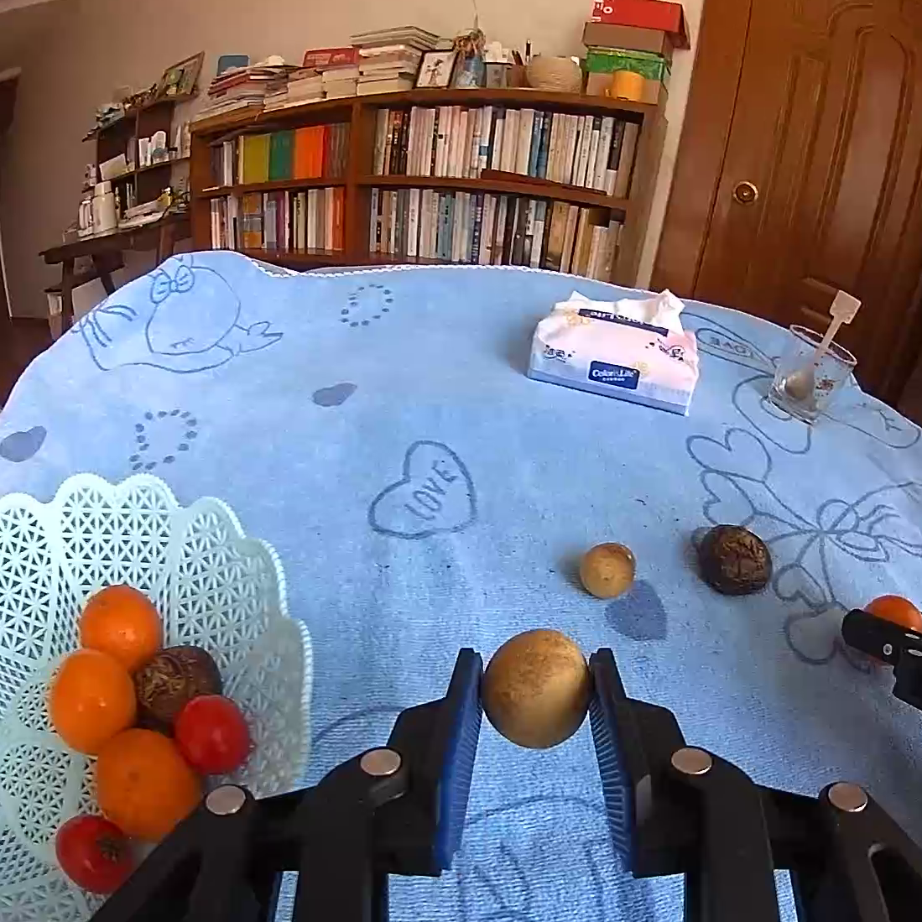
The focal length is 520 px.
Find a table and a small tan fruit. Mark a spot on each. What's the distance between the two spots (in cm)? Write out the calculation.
Table: pixel (504, 424), depth ≈ 33.4 cm
Small tan fruit: pixel (606, 568), depth ≈ 23.1 cm
Gap across the image ≈ 10.2 cm
Depth gap = 33.4 - 23.1 = 10.3 cm
Total distance = √(gap across the image² + depth gap²) = √(10.2² + 10.3²) = 14.5 cm
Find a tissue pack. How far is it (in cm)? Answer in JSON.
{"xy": [617, 365], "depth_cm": 36.5}
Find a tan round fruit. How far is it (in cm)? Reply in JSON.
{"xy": [535, 688], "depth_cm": 10.5}
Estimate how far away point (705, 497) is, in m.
0.312
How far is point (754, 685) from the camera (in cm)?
21.5
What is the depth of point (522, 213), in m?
1.174
